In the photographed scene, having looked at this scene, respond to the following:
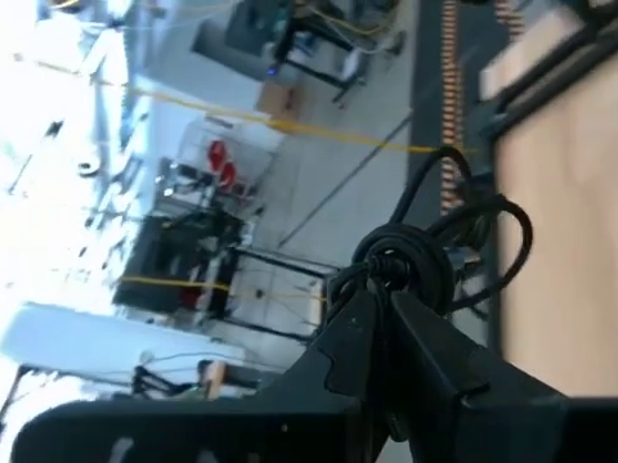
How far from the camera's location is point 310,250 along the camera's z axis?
4151 millimetres

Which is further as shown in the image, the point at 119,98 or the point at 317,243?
the point at 119,98

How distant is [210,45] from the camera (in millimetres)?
5340

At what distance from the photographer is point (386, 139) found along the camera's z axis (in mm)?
3234

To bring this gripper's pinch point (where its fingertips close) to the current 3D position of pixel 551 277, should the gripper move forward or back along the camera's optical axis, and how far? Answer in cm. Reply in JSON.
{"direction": "forward", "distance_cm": 36.4}

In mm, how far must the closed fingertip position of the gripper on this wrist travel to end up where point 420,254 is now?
29

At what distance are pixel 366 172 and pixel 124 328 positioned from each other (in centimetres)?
215.7

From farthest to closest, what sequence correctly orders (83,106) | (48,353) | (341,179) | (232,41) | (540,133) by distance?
(83,106), (232,41), (341,179), (48,353), (540,133)

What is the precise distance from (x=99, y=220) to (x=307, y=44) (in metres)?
2.940

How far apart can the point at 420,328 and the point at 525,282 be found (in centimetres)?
50.2

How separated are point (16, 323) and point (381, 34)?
3.852 m

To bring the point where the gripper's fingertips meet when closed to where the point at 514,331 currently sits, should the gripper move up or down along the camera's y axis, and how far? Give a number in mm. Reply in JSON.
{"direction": "down", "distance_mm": 106}

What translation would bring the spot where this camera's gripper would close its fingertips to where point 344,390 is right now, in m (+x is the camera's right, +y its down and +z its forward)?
(-0.016, 0.002, -0.051)

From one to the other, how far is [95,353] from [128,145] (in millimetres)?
2706

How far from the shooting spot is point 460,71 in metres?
2.440

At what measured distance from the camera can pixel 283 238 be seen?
16.435 ft

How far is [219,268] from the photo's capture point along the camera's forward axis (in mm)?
2705

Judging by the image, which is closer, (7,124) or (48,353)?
(48,353)

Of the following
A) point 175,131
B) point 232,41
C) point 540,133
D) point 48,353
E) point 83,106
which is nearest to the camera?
point 540,133

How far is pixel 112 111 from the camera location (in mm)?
4848

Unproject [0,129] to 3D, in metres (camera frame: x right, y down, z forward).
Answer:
(-2.895, -0.966, 4.226)

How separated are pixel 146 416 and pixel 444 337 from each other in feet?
0.169

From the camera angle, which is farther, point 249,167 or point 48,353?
point 249,167

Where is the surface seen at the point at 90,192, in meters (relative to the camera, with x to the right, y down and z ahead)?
(-2.310, -0.417, 4.681)

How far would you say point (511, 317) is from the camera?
0.513 m

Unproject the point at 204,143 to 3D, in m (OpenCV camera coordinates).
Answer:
(-1.323, -1.126, 5.496)

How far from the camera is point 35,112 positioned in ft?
14.458
